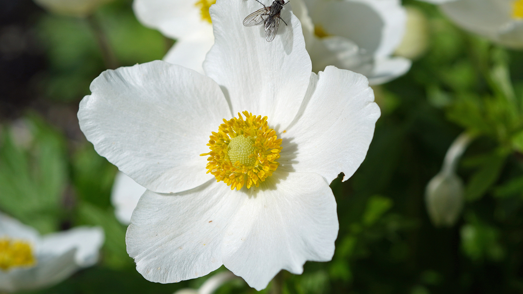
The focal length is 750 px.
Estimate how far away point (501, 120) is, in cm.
19.3
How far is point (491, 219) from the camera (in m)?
0.221
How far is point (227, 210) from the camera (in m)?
0.149
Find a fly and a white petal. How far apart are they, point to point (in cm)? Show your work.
Fly: at (267, 17), depth: about 14.2 cm
White petal: at (154, 123), depth: about 14.8 cm
Gap in the image plane: about 3.0 cm
Depth gap = 14.8 - 14.2 = 0.6 cm
Distance = sqrt(gap in the image plane^2 + depth gap^2) = sqrt(3.0^2 + 0.6^2) = 3.1 cm
